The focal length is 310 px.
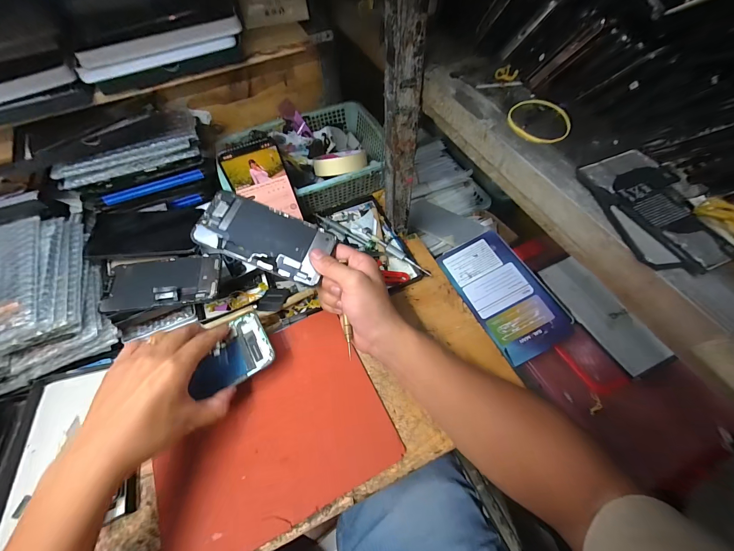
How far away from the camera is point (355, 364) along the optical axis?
0.39 m

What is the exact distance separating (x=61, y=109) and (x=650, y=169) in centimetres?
59.6

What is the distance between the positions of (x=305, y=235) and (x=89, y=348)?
30.4 centimetres

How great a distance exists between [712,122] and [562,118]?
3.80 inches

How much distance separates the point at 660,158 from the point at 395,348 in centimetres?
25.7

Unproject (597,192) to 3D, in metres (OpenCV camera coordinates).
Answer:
(0.155, -0.056, 0.210)

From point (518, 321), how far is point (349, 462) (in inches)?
10.76

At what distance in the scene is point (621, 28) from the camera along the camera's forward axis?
0.698 feet

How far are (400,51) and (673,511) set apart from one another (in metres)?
0.44

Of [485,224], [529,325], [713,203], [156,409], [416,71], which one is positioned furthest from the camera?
[485,224]

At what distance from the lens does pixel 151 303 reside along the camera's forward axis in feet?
1.26

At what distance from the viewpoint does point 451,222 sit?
60.5cm

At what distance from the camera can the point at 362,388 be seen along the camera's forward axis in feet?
1.23

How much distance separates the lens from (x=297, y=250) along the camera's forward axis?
0.35 m

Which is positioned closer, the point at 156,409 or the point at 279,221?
the point at 156,409

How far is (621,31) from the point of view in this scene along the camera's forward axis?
0.21 meters

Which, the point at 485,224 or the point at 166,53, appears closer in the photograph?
the point at 166,53

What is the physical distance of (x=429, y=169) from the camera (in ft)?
2.16

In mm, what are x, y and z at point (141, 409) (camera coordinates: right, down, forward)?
(-192, 114, 265)

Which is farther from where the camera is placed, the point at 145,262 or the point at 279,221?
the point at 145,262

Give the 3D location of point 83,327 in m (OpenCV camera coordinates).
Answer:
(-0.337, 0.062, 0.371)

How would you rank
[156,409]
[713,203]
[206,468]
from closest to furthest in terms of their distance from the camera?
[713,203], [156,409], [206,468]

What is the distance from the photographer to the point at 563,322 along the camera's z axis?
0.40m
